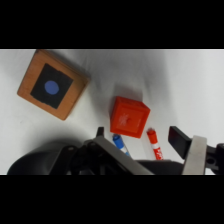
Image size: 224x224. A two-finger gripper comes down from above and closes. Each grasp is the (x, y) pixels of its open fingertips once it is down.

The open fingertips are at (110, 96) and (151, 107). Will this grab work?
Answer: Yes

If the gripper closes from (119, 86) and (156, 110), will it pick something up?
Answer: No

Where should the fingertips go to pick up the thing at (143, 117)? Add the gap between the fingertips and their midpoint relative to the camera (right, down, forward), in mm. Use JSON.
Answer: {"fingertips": [[108, 104], [146, 125]], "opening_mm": 82, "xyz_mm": [29, 3, 225]}

